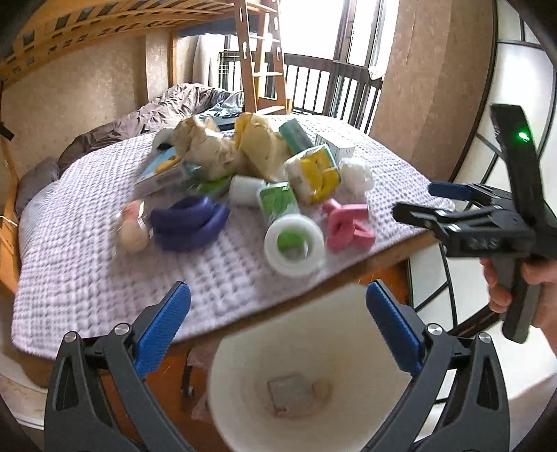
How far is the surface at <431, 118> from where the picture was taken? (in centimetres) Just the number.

78.2

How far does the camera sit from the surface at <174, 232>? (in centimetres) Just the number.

17.1

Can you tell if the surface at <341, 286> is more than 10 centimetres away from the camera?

Yes

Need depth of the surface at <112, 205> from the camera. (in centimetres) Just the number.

21.3

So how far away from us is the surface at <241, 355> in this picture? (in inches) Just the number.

8.3

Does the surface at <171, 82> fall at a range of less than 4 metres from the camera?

Yes

